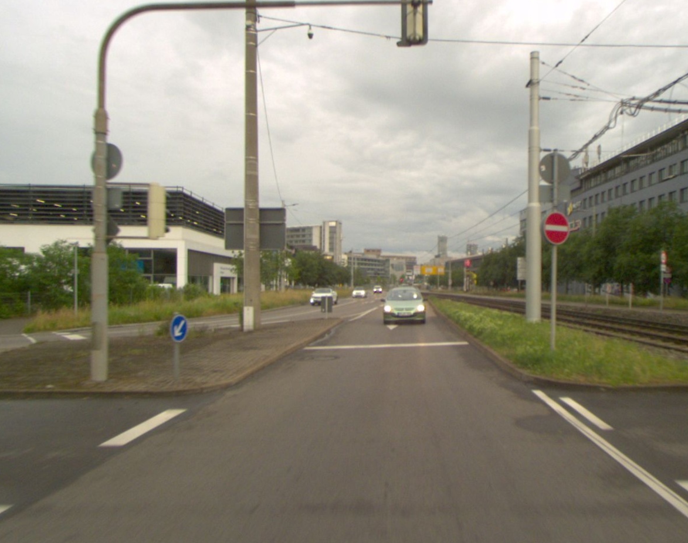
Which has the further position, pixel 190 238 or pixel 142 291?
pixel 190 238

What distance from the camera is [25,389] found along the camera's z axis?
29.5 ft

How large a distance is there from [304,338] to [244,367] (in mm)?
5815

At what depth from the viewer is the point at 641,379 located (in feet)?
23.6

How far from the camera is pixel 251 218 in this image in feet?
62.5

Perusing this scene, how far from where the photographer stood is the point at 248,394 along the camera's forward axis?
27.9ft

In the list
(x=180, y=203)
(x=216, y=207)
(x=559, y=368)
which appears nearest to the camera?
(x=559, y=368)

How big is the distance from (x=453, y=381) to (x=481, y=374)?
831 mm

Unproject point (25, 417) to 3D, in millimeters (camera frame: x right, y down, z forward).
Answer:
(-4215, 1975, 7575)

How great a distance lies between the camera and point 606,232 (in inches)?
2188

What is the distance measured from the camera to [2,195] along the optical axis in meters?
67.1

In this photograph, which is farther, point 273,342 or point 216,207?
point 216,207

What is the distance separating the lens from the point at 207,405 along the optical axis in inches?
314

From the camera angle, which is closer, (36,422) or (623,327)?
(36,422)

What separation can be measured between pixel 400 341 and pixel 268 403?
839 cm

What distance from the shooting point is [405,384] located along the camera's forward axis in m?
8.85

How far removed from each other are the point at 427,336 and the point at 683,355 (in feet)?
24.9

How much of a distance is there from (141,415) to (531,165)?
44.3ft

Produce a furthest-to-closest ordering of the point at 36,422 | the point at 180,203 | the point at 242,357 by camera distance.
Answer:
the point at 180,203
the point at 242,357
the point at 36,422

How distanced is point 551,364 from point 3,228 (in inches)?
2714

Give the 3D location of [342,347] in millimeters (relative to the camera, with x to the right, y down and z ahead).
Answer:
(47, 2136, 14926)

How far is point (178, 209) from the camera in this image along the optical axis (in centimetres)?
7564

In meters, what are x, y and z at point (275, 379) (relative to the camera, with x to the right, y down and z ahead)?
(-1.17, 1.96, 9.71)
